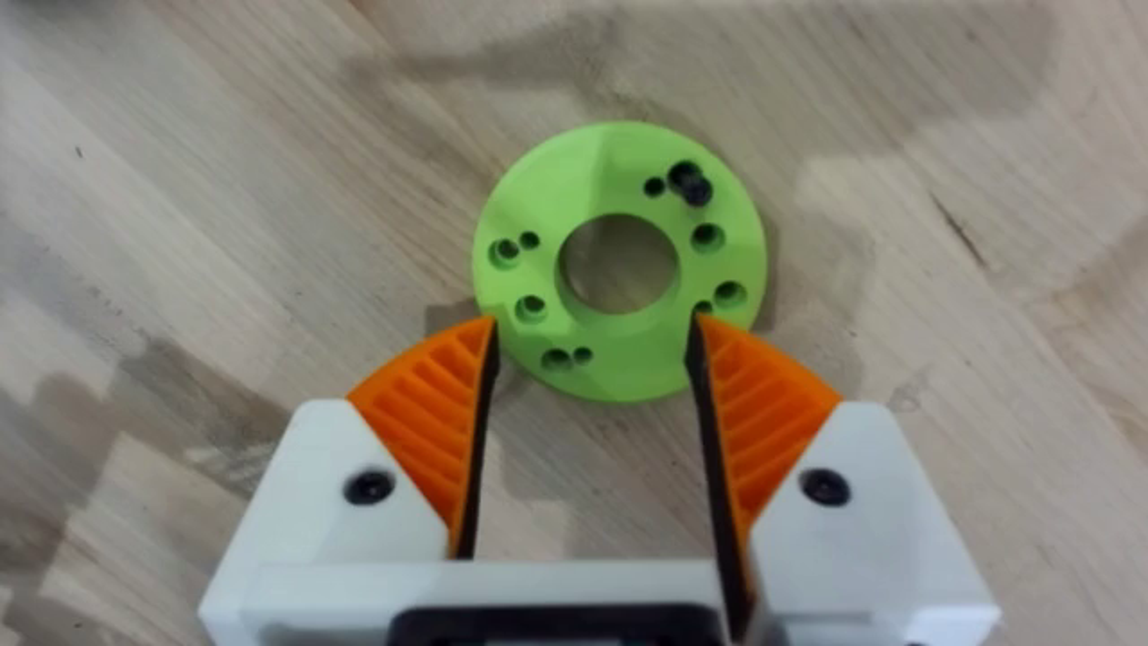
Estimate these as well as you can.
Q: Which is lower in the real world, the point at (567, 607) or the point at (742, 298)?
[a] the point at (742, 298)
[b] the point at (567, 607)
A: a
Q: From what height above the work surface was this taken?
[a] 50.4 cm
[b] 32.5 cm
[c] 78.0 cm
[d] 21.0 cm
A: d
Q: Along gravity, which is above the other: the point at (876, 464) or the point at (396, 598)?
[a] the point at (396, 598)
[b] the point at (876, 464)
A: a
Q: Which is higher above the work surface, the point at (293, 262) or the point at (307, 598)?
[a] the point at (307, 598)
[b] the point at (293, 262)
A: a
